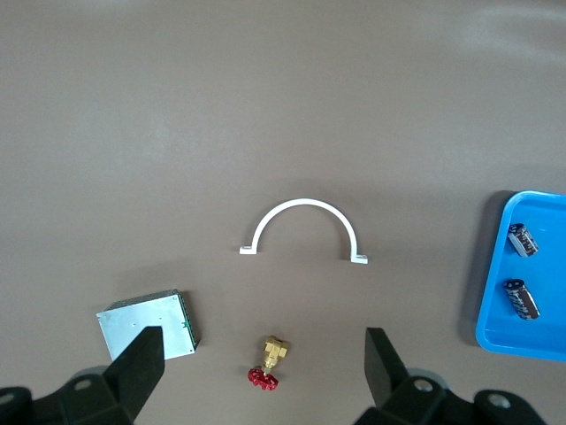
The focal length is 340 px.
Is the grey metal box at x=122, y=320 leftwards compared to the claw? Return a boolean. true
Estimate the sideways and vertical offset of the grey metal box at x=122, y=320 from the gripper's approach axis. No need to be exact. left: 0.24 meters and down: 0.13 meters
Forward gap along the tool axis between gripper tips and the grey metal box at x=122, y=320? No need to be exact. 0.35 meters
